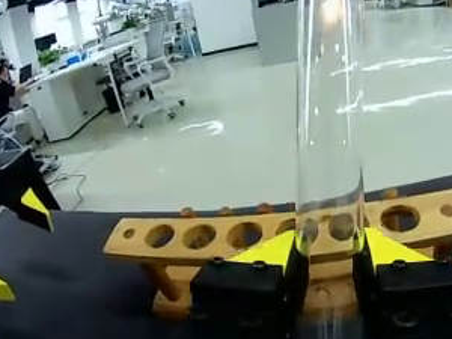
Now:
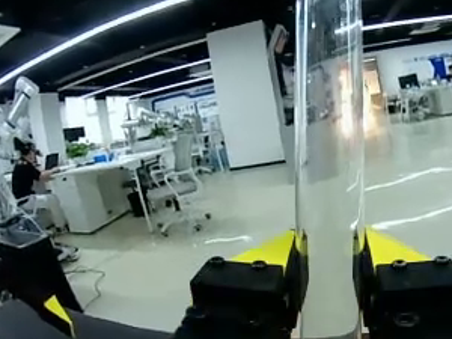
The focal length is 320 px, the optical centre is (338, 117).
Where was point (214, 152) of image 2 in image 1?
[186, 39]
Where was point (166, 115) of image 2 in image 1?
[137, 5]
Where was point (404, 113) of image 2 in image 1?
[379, 0]
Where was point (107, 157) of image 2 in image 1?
[80, 57]
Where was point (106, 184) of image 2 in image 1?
[80, 85]
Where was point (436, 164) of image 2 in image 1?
[411, 54]
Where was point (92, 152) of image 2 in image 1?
[65, 56]
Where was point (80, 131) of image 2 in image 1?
[52, 38]
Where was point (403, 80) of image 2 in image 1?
out of view
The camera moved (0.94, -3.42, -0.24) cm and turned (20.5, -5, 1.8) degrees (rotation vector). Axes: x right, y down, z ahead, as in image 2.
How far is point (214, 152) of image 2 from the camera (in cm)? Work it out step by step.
Same point in image 1: (186, 39)
Lens distortion: too large to triangulate
Depth ≈ 525.5 cm
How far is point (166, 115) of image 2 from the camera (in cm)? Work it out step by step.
Same point in image 1: (137, 5)
Lens distortion: too large to triangulate
Depth ≈ 430.4 cm
